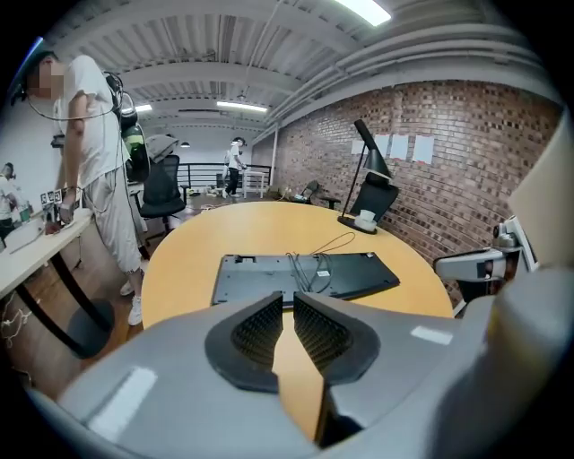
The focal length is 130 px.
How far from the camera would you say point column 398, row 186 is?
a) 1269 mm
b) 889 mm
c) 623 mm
a
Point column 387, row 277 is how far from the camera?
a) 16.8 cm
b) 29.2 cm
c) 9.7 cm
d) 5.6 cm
b
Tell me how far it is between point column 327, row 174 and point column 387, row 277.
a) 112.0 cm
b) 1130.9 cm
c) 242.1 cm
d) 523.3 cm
c
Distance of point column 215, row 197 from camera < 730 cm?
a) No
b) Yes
b
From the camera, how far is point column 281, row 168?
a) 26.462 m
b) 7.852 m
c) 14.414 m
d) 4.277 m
d
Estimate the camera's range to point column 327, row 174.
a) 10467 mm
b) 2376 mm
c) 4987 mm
b
